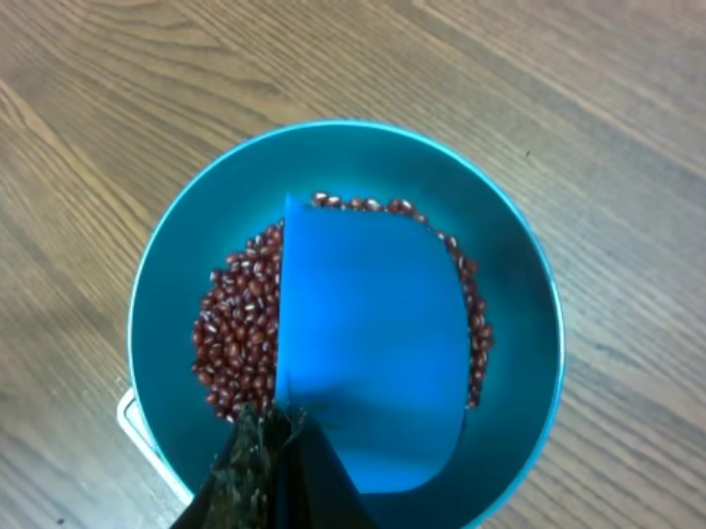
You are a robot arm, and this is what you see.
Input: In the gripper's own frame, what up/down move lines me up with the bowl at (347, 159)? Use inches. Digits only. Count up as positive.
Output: 1.0
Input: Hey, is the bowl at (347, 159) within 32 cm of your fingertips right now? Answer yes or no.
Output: yes
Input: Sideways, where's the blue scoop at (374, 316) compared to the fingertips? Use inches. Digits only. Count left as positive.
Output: -0.8
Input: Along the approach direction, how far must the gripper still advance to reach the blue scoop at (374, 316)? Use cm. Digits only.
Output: 2.2
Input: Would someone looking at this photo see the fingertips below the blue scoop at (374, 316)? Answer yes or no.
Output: yes
